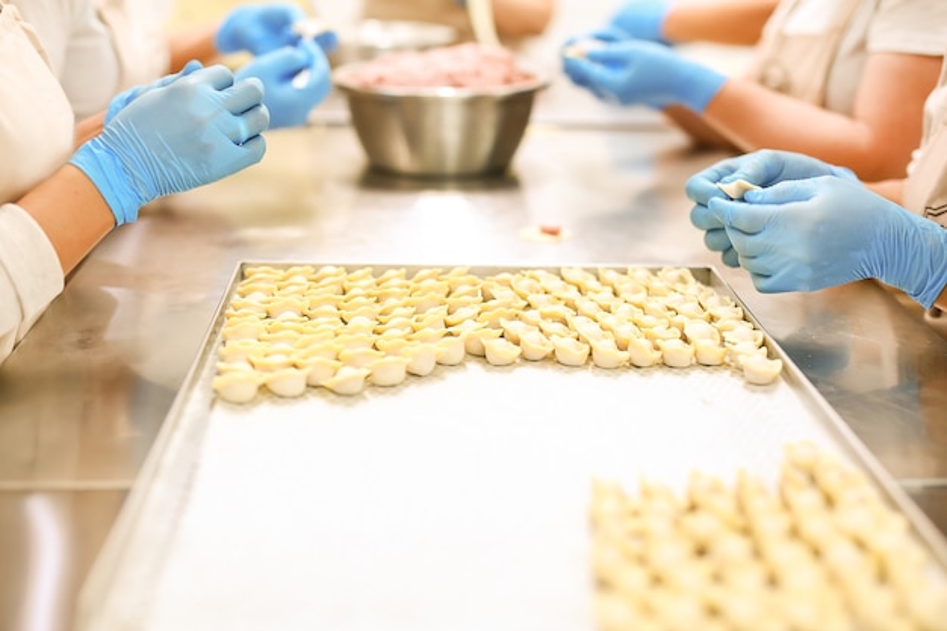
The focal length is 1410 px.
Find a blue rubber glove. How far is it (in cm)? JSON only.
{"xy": [176, 139], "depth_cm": 124.7}
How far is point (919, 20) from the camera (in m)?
1.40
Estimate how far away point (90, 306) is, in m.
1.30
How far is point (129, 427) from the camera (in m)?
1.12
